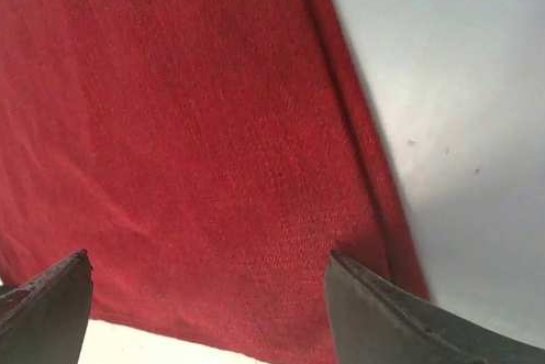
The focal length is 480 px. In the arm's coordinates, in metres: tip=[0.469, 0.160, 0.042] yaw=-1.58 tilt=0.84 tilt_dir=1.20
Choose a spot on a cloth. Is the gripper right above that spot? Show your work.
Cloth: at (133, 108)
Spot straight below the gripper: (267, 220)
Gap right in the picture ≈ -0.074 m
Gap up in the picture ≈ 0.017 m
Picture right, in the arm's axes = (cos(yaw), sin(yaw)) = (cos(-1.58), sin(-1.58)) = (-0.009, -1.000)
Picture up, in the arm's axes = (-sin(yaw), cos(yaw)) = (1.000, -0.009)
Move = gap right * picture right + gap up * picture up = -0.074 * (-0.009, -1.000) + 0.017 * (1.000, -0.009) = (0.018, 0.074) m
Target = tip + move = (0.469, 0.160) + (0.018, 0.074) = (0.487, 0.234) m
Distance to move = sqrt(0.018^2 + 0.074^2) = 0.076 m
Lined up (within 0.02 m)? 0.076 >= 0.02, so no
